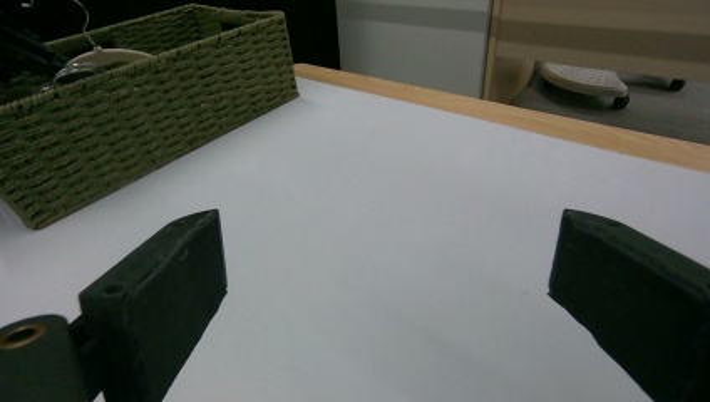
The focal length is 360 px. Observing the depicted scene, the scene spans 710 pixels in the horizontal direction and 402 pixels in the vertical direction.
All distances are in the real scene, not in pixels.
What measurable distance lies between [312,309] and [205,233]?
196 mm

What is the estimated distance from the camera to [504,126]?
435 millimetres

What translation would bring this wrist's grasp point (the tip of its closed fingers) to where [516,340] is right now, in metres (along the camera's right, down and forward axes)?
(0.095, 0.080, 0.118)

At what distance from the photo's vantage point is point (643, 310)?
0.07 metres

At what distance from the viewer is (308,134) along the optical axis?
47.0cm

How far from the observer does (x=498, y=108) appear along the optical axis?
1.679ft

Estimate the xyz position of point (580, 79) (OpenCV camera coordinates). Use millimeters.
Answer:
(1041, -562, 1656)

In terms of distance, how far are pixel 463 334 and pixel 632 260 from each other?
18.3cm

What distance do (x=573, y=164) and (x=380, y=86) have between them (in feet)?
1.11

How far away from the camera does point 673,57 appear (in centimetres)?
110.5

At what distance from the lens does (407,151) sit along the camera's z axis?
41.6 cm

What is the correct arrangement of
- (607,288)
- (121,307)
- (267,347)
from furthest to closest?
(267,347) > (607,288) > (121,307)

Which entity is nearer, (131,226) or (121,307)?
(121,307)

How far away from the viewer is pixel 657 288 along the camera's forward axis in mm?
67

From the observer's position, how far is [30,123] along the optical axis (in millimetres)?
339

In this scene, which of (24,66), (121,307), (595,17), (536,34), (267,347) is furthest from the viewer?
(536,34)

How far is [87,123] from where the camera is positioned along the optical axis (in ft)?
1.22

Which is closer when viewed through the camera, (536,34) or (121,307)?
(121,307)

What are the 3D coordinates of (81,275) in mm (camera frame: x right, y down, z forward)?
(-237, 64, 314)

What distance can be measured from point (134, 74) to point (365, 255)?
318 millimetres

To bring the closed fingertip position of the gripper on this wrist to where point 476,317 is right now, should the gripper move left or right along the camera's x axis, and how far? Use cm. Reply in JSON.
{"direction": "right", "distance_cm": 7.4}

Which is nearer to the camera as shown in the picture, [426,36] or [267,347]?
[267,347]

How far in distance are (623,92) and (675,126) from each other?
0.779ft

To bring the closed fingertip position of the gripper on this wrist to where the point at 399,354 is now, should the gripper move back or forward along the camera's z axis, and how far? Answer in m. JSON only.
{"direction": "forward", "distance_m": 0.119}

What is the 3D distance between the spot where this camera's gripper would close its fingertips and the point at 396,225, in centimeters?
21.3

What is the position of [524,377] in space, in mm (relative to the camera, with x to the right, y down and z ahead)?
(101, 103, 212)

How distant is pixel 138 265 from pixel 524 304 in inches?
9.82
